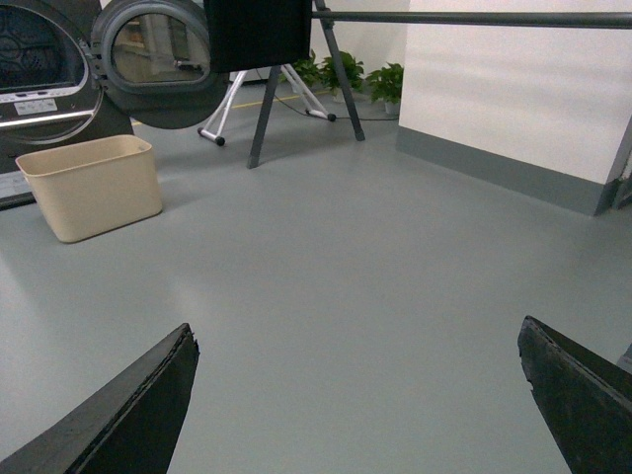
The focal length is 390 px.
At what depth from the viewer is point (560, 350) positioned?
8.4cm

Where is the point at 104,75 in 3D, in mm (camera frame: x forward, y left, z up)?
(1327, 723, 567)

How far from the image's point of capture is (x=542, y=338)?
0.089 metres

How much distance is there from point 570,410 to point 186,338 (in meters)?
0.086

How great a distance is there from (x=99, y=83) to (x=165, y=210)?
0.497 meters

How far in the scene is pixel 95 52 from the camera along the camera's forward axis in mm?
1299

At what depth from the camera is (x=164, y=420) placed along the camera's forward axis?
0.273 ft

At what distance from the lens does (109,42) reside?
128.7cm

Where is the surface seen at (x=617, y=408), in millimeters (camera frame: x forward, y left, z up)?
(70, -54, -30)

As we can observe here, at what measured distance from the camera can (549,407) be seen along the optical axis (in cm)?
8.8

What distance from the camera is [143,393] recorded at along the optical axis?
75 mm

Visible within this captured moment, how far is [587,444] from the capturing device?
0.255 feet

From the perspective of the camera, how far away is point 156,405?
3.13 inches

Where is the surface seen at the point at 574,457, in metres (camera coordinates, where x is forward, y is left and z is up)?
(0.081, -0.054, -0.045)
